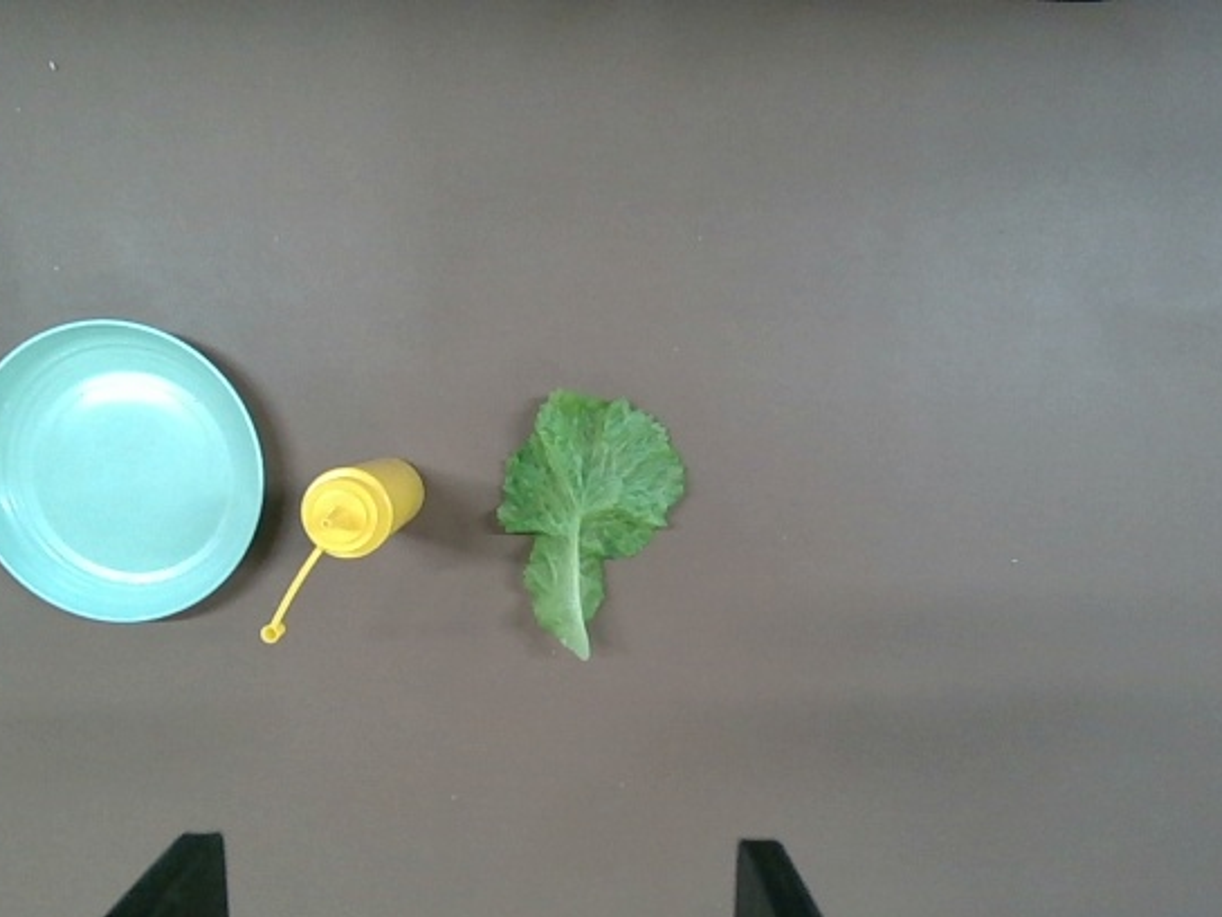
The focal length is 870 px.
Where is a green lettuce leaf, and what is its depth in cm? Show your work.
Location: (594, 482)
Endpoints: (528, 593), (635, 410)
Apparent size = √((635 − 528)² + (593 − 410)²) = 212 px
Actual size ≈ 14.0 cm
Depth = focal length × actual size / apparent size = 870 × 14.0 / 212 = 57.5 cm
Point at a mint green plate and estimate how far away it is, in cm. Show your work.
Location: (108, 443)
Endpoints: (3, 360), (224, 581)
Apparent size = √((224 − 3)² + (581 − 360)²) = 313 px
Actual size ≈ 19.9 cm
Depth = focal length × actual size / apparent size = 870 × 19.9 / 313 = 55.3 cm
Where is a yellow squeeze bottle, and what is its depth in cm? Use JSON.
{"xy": [358, 504], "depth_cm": 44.2}
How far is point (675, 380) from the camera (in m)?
0.58
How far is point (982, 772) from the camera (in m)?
0.62
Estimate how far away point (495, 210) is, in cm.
56.4
